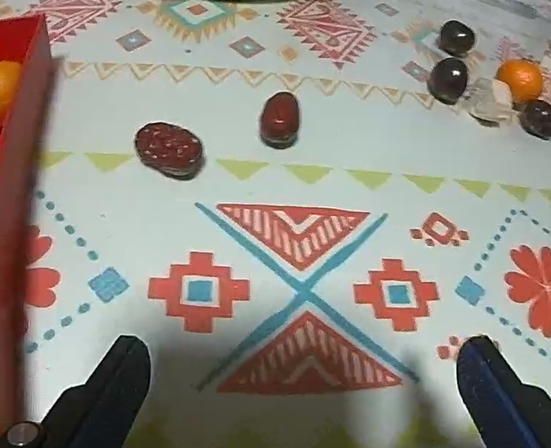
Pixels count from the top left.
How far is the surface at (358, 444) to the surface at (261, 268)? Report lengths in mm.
~77mm.
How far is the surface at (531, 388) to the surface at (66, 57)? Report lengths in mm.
~272mm.
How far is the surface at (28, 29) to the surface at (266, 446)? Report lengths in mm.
~230mm.
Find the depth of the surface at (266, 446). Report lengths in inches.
~5.3in.
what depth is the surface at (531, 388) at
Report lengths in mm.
~81mm.
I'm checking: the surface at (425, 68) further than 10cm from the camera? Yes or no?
Yes.
